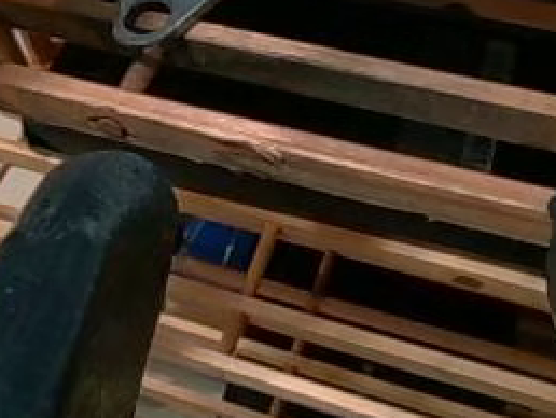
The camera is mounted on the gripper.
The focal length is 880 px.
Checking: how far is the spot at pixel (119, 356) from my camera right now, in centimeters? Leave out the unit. 7.8
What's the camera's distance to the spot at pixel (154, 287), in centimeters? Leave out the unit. 9.3
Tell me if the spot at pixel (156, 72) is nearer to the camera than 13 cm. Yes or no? no
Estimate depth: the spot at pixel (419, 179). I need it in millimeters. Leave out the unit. 207
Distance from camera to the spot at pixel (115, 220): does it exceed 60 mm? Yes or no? yes
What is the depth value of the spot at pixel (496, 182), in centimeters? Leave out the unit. 20.5
